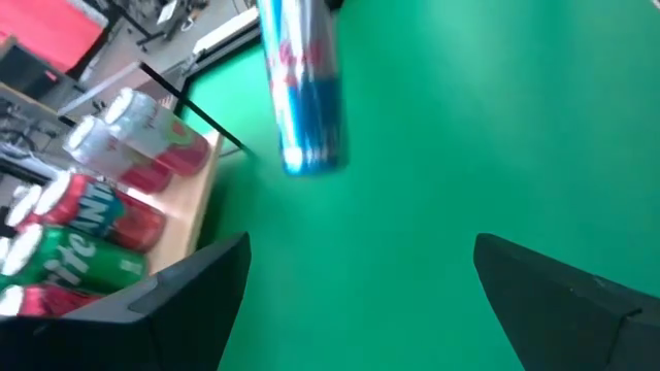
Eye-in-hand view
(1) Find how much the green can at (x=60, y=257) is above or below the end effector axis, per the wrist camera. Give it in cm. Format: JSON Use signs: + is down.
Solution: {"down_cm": 12.0}
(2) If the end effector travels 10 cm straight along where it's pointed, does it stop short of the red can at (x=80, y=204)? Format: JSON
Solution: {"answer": true}
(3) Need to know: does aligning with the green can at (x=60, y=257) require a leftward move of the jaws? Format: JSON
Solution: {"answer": true}
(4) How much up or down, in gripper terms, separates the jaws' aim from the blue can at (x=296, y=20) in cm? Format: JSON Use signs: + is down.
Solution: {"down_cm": -8.3}
